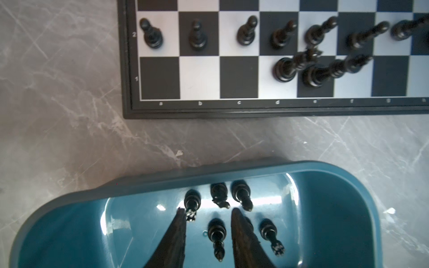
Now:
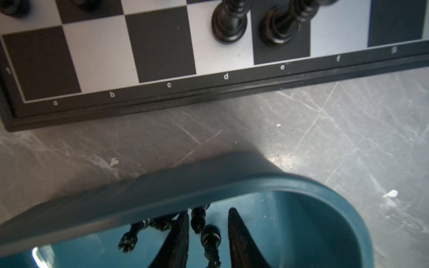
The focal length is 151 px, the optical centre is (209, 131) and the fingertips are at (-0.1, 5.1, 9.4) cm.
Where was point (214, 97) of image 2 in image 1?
[264, 115]
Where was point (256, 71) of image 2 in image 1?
[298, 101]
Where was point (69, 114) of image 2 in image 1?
[169, 112]
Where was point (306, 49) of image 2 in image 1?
[331, 92]
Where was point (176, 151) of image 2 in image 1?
[227, 151]
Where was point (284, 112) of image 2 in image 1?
[309, 133]
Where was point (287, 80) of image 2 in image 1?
[318, 110]
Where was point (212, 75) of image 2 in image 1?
[268, 100]
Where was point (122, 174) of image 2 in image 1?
[183, 164]
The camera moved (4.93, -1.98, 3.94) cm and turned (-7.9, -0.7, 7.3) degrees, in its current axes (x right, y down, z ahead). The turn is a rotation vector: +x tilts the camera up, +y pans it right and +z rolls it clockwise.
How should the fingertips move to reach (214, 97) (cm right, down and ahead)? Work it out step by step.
Match in image 1: (264, 115)
Lens distortion: small
With the camera's turn undone = (264, 115) rotated by (7.9, 0.7, -7.3) degrees = (264, 86)
Parallax in x = 264 - 214 = 50 px
Pixels from centre = 264 - 209 = 55 px
Depth = (focal length × move right - pixels from centre × move ahead) / parallax = (151 × 4.93 - 55 × 3.94) / 50 = (744.43 - 216.7) / 50 = 527.73 / 50 = 10.6 cm
Right of the camera ≈ 0.4 cm
Down from the camera ≈ -2.2 cm
Offset = (right, down, depth) - fingertips = (0.4, -2.2, 10.6) - (-0.1, 5.1, 9.4) = (0.5, -7.3, 1.2) cm
Would closing now pinch that exact spot? no
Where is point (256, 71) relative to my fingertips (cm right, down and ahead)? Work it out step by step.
Match in image 1: (298, 101)
Lens distortion: small
With the camera's turn undone = (298, 101) rotated by (7.9, 0.7, -7.3) degrees = (298, 66)
Parallax in x = 298 - 256 = 42 px
Pixels from centre = 298 - 209 = 89 px
Depth = (focal length × move right - pixels from centre × move ahead) / parallax = (151 × 4.93 - 89 × 3.94) / 42 = (744.43 - 350.66) / 42 = 393.77 / 42 = 9.4 cm
Right of the camera ≈ 3.0 cm
Down from the camera ≈ -3.5 cm
Offset = (right, down, depth) - fingertips = (3.0, -3.5, 9.4) - (-0.1, 5.1, 9.4) = (3.1, -8.6, 0.0) cm
Would closing now pinch that exact spot? no
